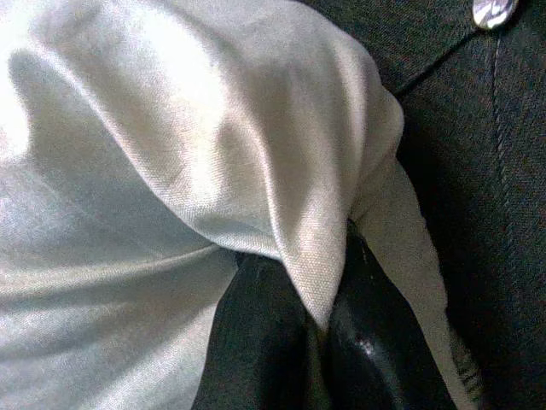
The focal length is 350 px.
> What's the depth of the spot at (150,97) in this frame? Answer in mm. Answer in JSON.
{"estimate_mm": 72}
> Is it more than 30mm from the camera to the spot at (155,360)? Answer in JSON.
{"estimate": true}
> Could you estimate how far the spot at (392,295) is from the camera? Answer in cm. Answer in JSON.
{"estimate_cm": 6.2}
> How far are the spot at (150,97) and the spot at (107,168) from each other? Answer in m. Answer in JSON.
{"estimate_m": 0.017}
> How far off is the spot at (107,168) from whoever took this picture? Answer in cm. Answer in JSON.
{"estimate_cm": 7.0}
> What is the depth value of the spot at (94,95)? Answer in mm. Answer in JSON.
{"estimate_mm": 69}
